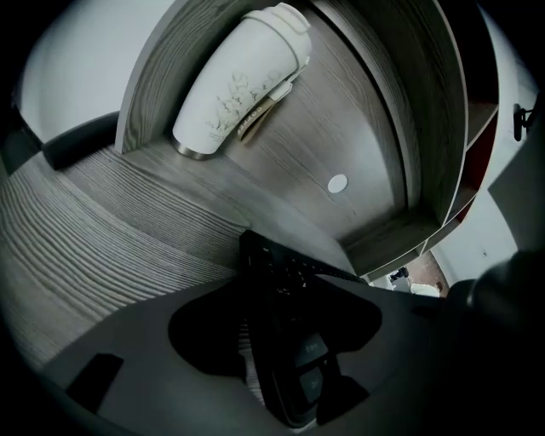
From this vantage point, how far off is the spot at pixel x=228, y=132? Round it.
14 centimeters
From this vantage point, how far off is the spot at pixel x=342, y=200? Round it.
30 centimeters
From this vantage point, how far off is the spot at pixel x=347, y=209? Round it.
32 centimeters
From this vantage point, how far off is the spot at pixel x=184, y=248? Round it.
9 centimeters
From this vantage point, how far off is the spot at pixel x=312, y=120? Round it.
17 centimeters
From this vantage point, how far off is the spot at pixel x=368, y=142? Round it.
20 centimeters
